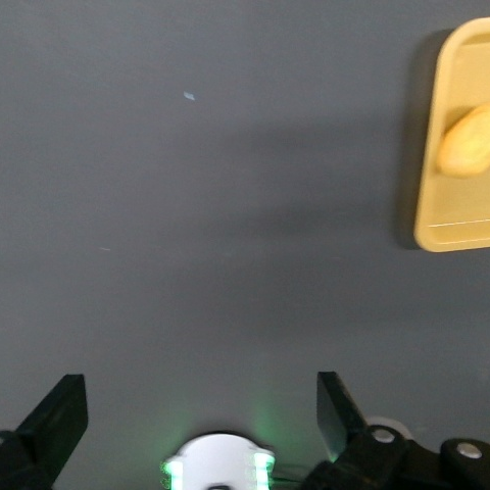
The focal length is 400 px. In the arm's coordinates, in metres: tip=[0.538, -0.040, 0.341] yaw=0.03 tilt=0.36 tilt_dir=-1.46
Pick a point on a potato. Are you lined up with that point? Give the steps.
Potato: pixel (480, 138)
Where the gripper would land: (208, 178)
Offset right in the image ≈ 0.285 m
Offset up in the image ≈ 0.050 m
Image right, in the arm's axes = (cos(yaw), sin(yaw)) = (cos(0.03), sin(0.03)) = (1.000, 0.030)
Image up, in the arm's axes = (-sin(yaw), cos(yaw)) = (-0.030, 1.000)
Move = offset right * image right + offset up * image up = 0.285 * (1.000, 0.030) + 0.050 * (-0.030, 1.000) = (0.283, 0.059) m
Goal = tip + move = (0.538, -0.040) + (0.283, 0.059) = (0.821, 0.019) m
Length of the move = sqrt(0.283^2 + 0.059^2) = 0.289 m
Lined up (within 0.02 m)? 0.289 >= 0.02, so no
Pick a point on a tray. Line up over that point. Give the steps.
Tray: pixel (424, 219)
Where the gripper would land: (208, 178)
Offset right in the image ≈ 0.263 m
Offset up in the image ≈ -0.054 m
Image right, in the arm's axes = (cos(yaw), sin(yaw)) = (cos(0.03), sin(0.03)) = (1.000, 0.030)
Image up, in the arm's axes = (-sin(yaw), cos(yaw)) = (-0.030, 1.000)
Move = offset right * image right + offset up * image up = 0.263 * (1.000, 0.030) + (-0.054) * (-0.030, 1.000) = (0.265, -0.046) m
Goal = tip + move = (0.538, -0.040) + (0.265, -0.046) = (0.803, -0.086) m
Length of the move = sqrt(0.265^2 + (-0.046)^2) = 0.269 m
Lined up before moving (within 0.02 m)? 0.269 >= 0.02, so no
